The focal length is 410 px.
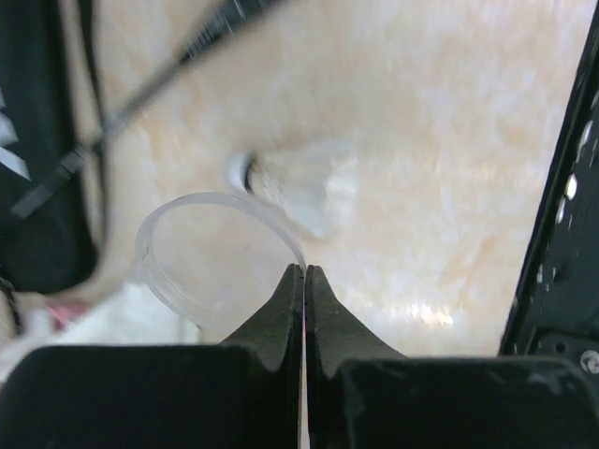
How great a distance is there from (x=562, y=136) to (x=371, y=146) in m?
0.122

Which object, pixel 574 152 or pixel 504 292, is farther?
pixel 504 292

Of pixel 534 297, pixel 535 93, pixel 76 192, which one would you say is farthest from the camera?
pixel 76 192

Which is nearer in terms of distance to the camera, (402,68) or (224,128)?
(402,68)

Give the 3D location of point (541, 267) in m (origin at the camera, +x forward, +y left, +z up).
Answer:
(0.274, -0.167, -0.030)

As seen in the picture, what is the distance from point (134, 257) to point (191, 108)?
0.123 m

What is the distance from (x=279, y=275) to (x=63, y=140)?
184mm

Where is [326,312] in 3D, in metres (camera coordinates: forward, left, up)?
(0.098, -0.007, -0.021)

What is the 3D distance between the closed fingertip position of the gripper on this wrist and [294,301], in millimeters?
42

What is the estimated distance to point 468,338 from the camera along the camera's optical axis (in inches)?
11.56

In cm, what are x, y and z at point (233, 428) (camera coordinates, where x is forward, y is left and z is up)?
(3.0, 0.5, -1.5)

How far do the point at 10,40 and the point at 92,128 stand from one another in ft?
0.247

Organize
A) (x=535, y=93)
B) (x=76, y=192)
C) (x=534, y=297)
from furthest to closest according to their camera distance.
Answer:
(x=76, y=192) → (x=534, y=297) → (x=535, y=93)

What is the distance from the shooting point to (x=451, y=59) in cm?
25.4

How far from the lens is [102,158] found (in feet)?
0.985

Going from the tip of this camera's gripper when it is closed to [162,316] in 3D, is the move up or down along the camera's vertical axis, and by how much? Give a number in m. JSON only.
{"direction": "down", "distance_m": 0.047}

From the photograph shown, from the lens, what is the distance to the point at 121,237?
314 millimetres

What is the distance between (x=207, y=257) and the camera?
1.009 feet

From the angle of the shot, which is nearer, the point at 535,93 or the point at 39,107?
the point at 535,93

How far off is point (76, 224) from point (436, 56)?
11.03 inches

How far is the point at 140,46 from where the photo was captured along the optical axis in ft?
0.918

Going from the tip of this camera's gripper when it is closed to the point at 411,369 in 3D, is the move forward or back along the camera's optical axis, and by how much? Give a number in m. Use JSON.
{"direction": "back", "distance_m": 0.117}

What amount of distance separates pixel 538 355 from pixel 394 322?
100mm

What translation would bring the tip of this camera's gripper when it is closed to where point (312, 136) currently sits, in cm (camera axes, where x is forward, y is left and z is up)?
(12.8, -0.6, 8.0)

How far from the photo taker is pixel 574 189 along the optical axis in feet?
0.850

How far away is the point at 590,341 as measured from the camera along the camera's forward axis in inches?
10.68

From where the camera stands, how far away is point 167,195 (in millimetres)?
301
